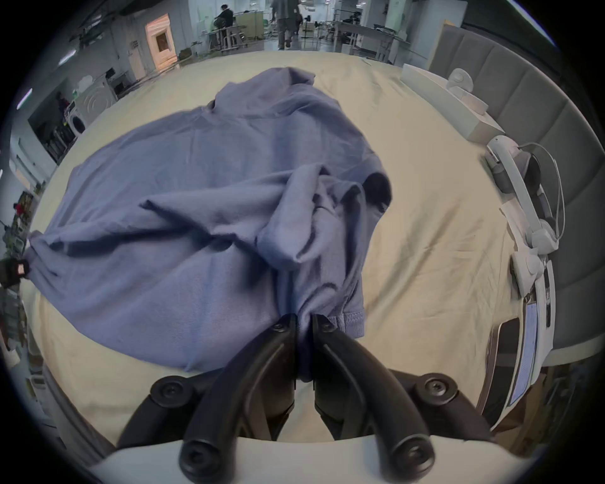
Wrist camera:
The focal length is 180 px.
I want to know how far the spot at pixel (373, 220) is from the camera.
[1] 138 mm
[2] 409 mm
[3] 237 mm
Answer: [1] 138 mm
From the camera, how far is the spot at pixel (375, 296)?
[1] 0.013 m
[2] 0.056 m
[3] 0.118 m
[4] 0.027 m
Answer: [3] 0.118 m
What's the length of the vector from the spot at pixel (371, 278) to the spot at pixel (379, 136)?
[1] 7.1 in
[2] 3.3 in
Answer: [1] 7.1 in
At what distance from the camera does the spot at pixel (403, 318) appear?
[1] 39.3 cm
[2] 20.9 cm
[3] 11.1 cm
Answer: [3] 11.1 cm
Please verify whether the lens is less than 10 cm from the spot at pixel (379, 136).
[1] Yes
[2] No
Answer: [2] No
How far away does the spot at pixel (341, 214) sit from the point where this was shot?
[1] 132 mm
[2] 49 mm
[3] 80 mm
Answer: [1] 132 mm
